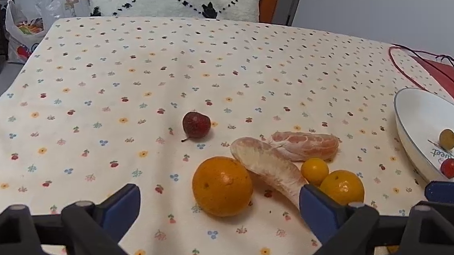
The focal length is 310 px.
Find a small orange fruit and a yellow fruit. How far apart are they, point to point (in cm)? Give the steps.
Small orange fruit: at (314, 169), depth ≈ 24.5 cm
Yellow fruit: at (221, 183), depth ≈ 20.1 cm
Gap across the image ≈ 7.9 cm
Depth gap = 24.5 − 20.1 = 4.4 cm
Distance = √(gap across the image² + depth gap²) = √(7.9² + 4.4²) = 9.0 cm
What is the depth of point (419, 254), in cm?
5.7
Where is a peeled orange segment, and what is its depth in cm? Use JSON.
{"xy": [260, 158], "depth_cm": 23.0}
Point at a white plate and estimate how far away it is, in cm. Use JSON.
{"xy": [423, 114], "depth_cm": 36.8}
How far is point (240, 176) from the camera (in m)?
0.205
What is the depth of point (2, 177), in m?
0.196
